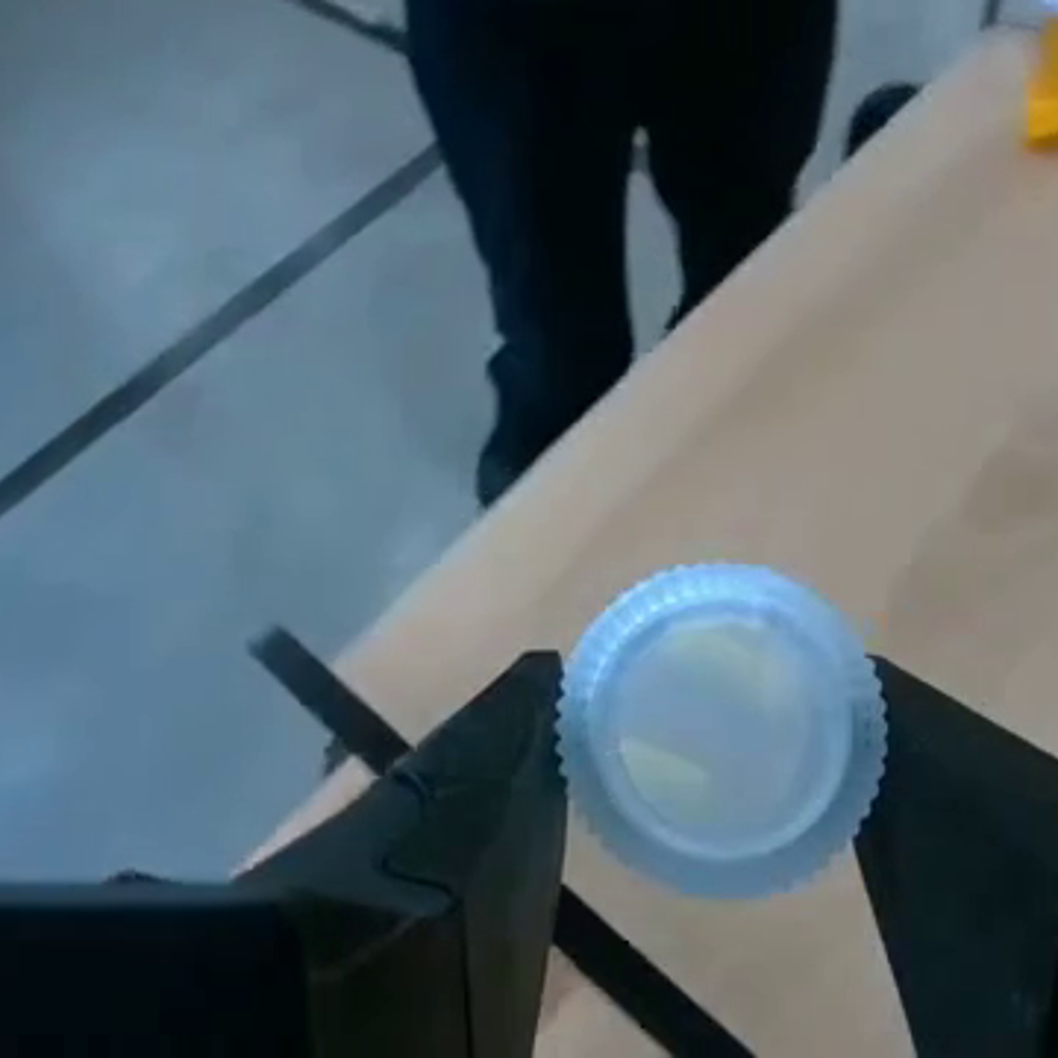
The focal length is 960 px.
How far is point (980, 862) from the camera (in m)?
0.073
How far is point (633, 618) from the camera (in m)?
0.095
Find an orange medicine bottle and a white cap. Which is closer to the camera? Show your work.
Orange medicine bottle: pixel (1056, 127), depth ~ 36.3 cm
White cap: pixel (724, 695), depth ~ 9.1 cm
Depths: 9.1 < 36.3
Closer to the camera: white cap
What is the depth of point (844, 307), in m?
0.336
